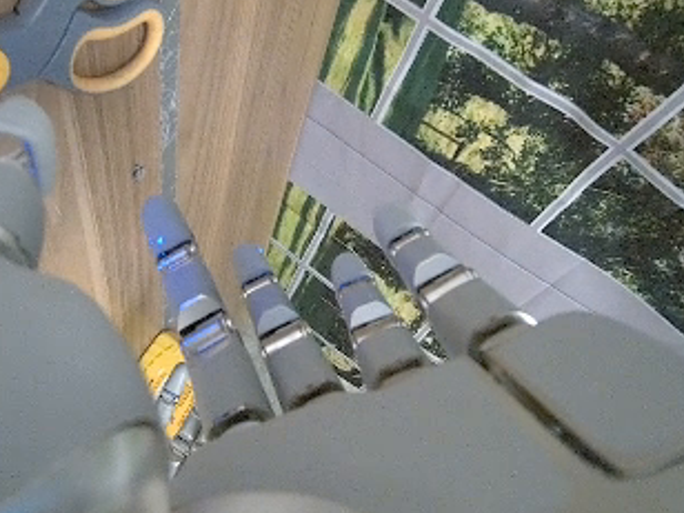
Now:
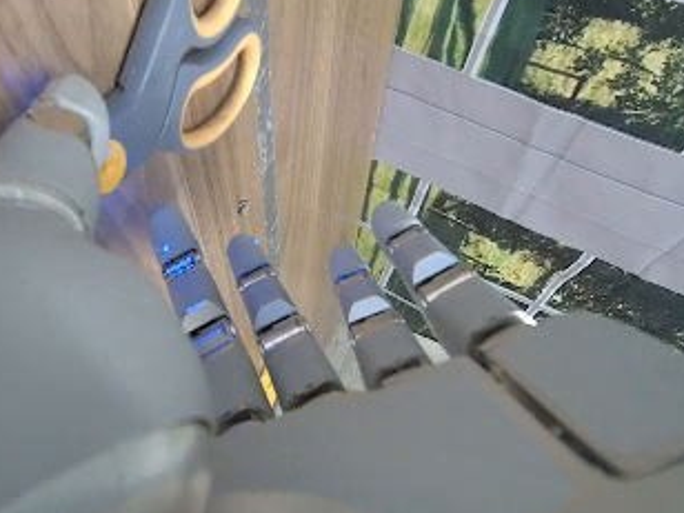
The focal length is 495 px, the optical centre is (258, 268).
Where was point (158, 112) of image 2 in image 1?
[49, 42]
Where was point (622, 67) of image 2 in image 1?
[492, 142]
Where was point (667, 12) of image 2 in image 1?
[526, 103]
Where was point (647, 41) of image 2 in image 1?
[511, 124]
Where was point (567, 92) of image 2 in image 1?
[449, 153]
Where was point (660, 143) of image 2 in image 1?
[515, 213]
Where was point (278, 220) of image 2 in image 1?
[177, 200]
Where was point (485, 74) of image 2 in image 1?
[388, 123]
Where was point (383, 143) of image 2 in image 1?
[298, 167]
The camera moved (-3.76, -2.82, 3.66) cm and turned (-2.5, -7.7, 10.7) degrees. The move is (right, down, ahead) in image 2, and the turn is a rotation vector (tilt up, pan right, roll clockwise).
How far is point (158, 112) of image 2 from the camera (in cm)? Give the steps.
Same point in image 1: (49, 42)
Lens distortion: small, but non-square pixels can throw off triangulation
Depth ≈ 16.8 cm
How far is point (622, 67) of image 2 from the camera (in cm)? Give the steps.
Same point in image 1: (492, 142)
Lens distortion: small, but non-square pixels can throw off triangulation
Depth ≈ 41.7 cm
